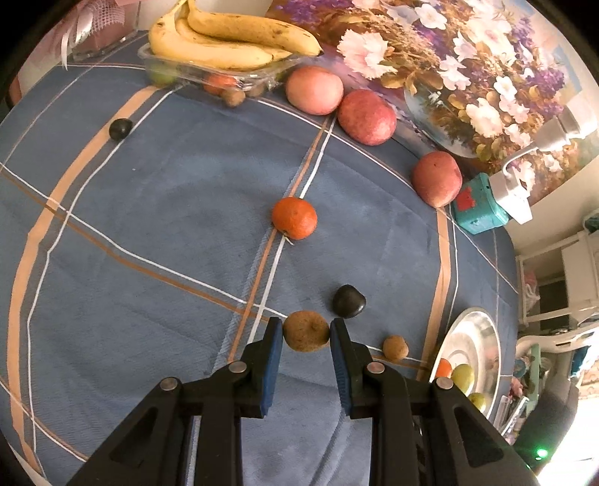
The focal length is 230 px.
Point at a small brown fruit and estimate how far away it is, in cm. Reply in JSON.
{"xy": [304, 328], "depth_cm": 12.3}
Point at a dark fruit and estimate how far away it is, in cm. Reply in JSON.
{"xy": [348, 301], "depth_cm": 18.8}
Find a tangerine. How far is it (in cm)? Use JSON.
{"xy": [294, 215], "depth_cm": 17.5}
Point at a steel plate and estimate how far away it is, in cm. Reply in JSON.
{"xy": [471, 341], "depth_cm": 27.4}
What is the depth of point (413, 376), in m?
0.216
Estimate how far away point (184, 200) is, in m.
0.171
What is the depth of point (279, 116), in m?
0.231
